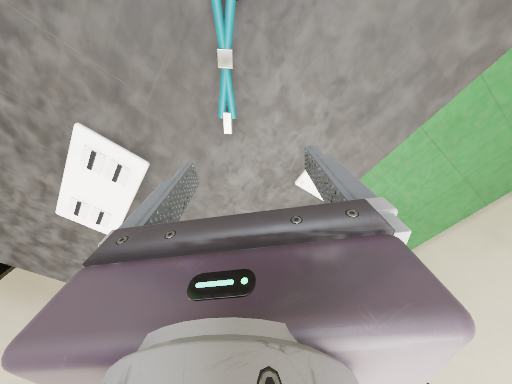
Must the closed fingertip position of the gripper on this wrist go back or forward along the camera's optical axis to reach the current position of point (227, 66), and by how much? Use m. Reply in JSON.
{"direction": "forward", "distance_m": 0.142}

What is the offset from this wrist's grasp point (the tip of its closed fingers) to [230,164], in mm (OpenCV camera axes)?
(-56, -41, 261)

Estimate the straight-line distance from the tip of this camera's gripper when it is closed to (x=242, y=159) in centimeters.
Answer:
26.1

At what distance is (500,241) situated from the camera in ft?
4.261

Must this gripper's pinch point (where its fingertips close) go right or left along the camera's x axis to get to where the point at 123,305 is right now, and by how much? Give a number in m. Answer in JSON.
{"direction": "left", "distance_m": 0.029}

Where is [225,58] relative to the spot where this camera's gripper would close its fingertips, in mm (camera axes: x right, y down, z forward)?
(-47, -209, 136)

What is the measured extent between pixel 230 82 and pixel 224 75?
15mm

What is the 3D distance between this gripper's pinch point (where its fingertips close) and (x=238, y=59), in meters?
0.269

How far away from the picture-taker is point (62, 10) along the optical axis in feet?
0.985

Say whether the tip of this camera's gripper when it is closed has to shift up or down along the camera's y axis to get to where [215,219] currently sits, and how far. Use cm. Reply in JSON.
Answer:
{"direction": "down", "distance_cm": 3.8}

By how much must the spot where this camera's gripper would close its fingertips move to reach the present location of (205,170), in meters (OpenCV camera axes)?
(-0.120, -0.027, 0.269)

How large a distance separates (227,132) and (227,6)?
7.71 inches

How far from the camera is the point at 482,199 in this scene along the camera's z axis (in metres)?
1.418

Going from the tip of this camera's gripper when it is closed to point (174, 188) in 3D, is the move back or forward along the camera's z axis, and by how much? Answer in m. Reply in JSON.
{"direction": "back", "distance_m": 0.044}

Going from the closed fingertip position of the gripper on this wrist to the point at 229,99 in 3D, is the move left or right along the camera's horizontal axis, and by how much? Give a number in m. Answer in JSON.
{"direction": "left", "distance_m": 0.046}

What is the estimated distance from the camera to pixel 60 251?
0.599 meters

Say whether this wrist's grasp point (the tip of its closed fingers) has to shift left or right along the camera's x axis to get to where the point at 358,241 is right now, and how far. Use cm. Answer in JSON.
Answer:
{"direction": "right", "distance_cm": 3.8}

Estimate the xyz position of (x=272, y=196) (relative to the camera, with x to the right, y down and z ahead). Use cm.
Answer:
(4.5, 1.2, 49.4)

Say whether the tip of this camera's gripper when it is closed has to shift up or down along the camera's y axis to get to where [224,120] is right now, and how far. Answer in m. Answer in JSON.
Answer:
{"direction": "up", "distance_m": 0.122}
